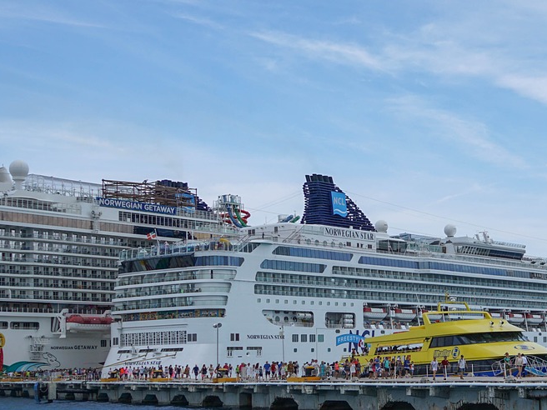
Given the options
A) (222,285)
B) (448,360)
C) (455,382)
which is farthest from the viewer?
(222,285)

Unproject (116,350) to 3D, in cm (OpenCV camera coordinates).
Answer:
(-1203, 1116, 7687)

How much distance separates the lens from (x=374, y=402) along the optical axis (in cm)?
5147

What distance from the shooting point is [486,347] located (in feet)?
181

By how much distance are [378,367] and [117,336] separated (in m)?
27.1

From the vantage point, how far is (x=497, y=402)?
45437mm

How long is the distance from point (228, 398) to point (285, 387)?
538 cm

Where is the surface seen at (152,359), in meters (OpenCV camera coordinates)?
(-8.84, 11.29, 73.35)

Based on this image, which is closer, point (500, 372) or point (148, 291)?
point (500, 372)

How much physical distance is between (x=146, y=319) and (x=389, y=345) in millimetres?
20949

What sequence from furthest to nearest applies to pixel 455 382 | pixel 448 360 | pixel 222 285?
1. pixel 222 285
2. pixel 448 360
3. pixel 455 382

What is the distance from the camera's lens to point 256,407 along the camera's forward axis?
192 ft

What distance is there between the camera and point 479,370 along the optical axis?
54.4m

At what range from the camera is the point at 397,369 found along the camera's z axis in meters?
57.5

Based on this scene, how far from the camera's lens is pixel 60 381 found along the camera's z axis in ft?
231

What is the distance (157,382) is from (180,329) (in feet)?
30.9

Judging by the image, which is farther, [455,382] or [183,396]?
[183,396]

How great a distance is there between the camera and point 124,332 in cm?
7711

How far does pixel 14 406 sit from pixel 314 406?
21779 mm

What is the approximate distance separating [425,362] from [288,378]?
26.1 ft

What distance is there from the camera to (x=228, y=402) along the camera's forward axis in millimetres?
59905

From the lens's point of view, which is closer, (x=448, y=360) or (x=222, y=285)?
(x=448, y=360)

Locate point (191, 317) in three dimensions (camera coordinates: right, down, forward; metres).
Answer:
(-5.93, 8.17, 72.88)
